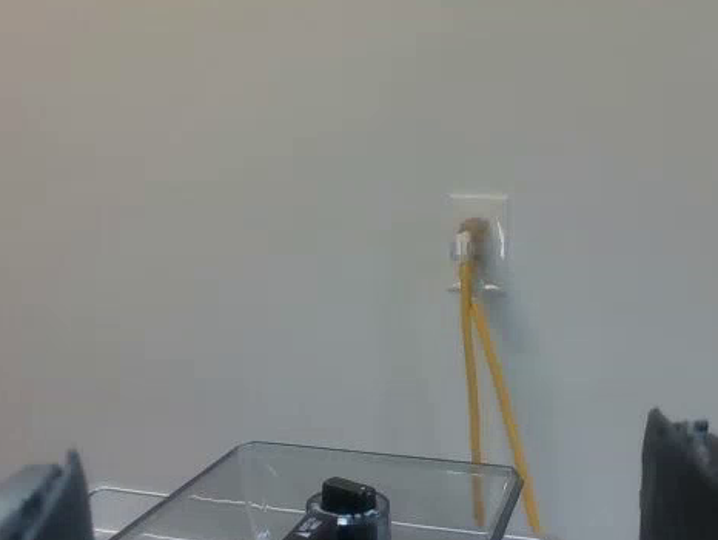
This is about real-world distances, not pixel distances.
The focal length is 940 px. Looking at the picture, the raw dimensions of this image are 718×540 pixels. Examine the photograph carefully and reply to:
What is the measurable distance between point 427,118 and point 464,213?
0.116 metres

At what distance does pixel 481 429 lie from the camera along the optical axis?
111.4cm

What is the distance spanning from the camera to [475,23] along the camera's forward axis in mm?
1052

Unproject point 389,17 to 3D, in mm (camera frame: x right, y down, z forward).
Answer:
(34, -283, 1080)

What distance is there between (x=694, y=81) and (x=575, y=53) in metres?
0.125

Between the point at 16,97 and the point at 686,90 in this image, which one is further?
the point at 16,97

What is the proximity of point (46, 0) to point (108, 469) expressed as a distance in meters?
0.627

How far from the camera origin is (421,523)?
389 millimetres

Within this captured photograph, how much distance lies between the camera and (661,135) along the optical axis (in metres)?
1.011

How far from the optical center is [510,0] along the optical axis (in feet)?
3.401

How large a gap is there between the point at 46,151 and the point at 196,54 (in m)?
0.251

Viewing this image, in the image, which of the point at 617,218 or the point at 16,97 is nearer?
the point at 617,218

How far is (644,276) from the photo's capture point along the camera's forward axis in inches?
40.76

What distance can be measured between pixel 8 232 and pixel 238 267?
33.8cm

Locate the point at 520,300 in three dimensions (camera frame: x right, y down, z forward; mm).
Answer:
(185, 35, 1081)

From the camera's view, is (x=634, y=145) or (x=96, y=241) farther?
(x=96, y=241)

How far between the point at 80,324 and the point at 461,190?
21.87 inches

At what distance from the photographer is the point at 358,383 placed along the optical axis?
1.166 meters

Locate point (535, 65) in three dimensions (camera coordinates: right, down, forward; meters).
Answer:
(0.191, -0.221, 1.039)

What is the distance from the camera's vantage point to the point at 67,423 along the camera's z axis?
1.314 meters

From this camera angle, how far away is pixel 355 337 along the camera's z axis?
3.795ft
